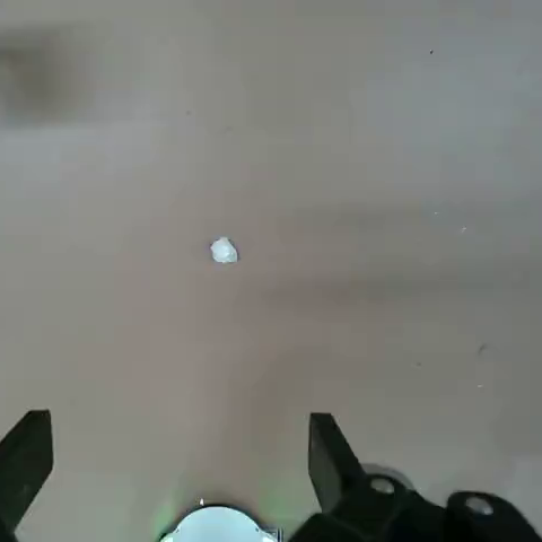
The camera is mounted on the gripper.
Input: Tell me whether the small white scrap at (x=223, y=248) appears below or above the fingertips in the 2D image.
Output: above
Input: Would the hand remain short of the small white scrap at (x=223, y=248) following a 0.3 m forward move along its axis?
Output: yes
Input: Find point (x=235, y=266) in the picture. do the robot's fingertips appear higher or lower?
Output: lower
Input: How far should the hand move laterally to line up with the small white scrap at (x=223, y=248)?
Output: right by 0.023 m
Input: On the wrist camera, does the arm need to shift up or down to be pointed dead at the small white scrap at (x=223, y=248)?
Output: up
